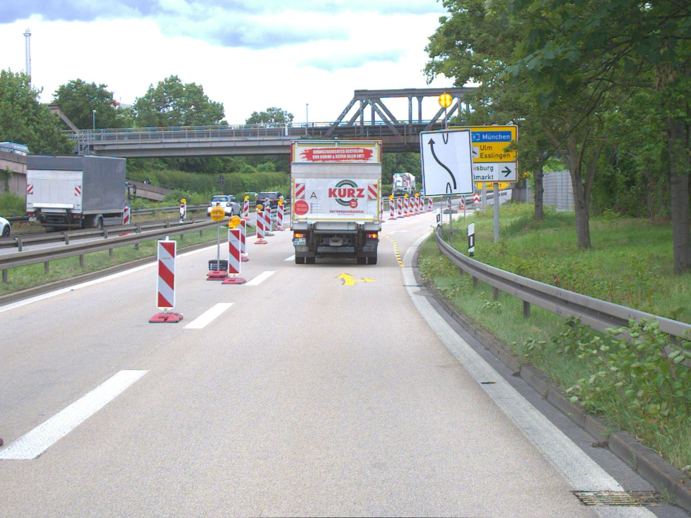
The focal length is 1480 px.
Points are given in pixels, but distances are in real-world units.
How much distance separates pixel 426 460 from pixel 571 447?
4.05ft

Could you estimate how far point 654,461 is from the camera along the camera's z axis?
9301mm

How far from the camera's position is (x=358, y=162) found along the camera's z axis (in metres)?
36.4

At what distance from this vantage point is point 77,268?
1425 inches

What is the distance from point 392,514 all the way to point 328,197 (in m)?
32.8

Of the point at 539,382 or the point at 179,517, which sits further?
the point at 539,382

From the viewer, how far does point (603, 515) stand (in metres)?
8.09

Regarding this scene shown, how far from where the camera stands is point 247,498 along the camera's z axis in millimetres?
8509

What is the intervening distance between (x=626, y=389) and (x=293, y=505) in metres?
3.20

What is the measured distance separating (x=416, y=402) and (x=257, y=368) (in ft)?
11.0

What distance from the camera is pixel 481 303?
23.6 metres

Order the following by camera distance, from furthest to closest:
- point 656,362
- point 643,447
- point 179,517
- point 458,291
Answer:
point 458,291
point 656,362
point 643,447
point 179,517

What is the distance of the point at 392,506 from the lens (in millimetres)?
8333

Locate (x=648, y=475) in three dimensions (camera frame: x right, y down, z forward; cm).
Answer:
(191, 136, 933)

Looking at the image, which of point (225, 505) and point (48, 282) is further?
point (48, 282)

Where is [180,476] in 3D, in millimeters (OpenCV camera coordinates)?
(-1033, 1354, 9269)

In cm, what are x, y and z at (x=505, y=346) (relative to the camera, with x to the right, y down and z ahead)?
(195, 106, 1804)

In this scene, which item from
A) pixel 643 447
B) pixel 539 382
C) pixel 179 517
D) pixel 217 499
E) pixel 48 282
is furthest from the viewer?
pixel 48 282

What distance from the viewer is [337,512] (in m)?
8.21

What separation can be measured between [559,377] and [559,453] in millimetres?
3703

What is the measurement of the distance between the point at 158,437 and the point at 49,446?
0.86 m

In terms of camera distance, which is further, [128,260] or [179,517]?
[128,260]

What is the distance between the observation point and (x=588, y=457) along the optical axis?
10.1 meters
